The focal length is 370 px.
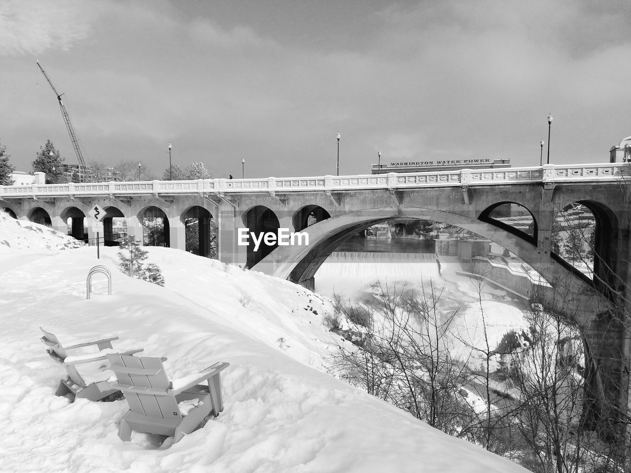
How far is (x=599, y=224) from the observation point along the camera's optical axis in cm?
2200

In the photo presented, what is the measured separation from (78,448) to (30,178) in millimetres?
78141

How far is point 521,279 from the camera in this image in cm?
4559

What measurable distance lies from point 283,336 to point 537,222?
1558 centimetres

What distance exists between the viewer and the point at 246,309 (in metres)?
15.4

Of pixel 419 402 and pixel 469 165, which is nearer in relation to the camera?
pixel 419 402

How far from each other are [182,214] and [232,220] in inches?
201

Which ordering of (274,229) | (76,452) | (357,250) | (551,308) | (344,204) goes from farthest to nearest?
(357,250)
(274,229)
(344,204)
(551,308)
(76,452)

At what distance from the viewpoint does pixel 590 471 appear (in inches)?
246

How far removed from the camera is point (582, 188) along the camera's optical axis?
19.0m

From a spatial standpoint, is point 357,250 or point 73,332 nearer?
point 73,332

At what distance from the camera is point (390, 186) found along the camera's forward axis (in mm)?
22938

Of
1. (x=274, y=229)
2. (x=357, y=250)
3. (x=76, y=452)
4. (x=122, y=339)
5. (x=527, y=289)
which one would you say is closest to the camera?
(x=76, y=452)

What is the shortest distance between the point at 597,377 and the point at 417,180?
567 inches

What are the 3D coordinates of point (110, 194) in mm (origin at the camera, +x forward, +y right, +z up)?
(30562, -16989, 3455)

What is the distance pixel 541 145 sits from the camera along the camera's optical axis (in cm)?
2689

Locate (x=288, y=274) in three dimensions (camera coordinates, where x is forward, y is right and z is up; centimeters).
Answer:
(2695, -200, -279)

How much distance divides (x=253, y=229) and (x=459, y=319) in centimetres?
2182

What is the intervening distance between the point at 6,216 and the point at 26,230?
2.01 meters

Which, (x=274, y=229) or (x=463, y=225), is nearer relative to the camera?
(x=463, y=225)

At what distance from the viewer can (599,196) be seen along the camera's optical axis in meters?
18.8

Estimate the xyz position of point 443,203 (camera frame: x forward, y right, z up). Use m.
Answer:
(22.34, 7.79, 2.02)

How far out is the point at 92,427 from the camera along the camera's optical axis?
3.66 metres
